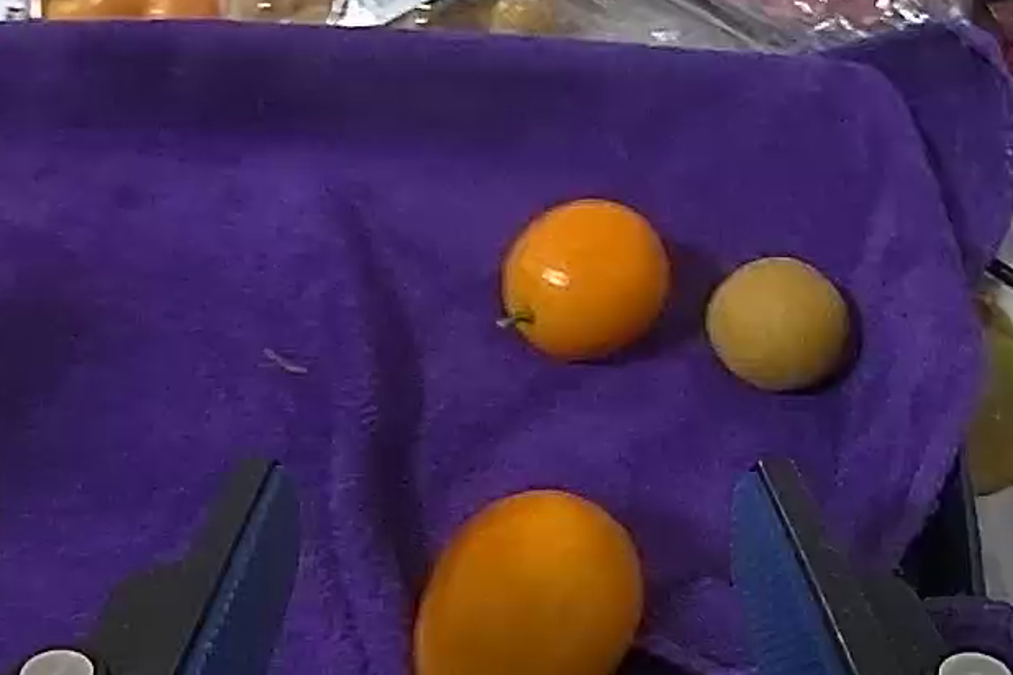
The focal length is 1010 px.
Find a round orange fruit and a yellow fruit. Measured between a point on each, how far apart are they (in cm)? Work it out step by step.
Round orange fruit: at (585, 277), depth ≈ 19.4 cm
Yellow fruit: at (777, 321), depth ≈ 18.8 cm
Offset across the image ≈ 3.8 cm
Depth offset = 19.4 - 18.8 = 0.6 cm
Straight-line distance = √(offset across the image² + depth offset²) = √(3.8² + 0.6²) = 3.8 cm
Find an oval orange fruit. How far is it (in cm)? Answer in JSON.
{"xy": [528, 615], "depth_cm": 13.4}
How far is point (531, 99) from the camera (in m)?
0.241
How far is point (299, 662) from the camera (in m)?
0.154
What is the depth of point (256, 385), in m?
0.201
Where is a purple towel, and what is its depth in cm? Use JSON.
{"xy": [200, 225], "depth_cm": 24.2}
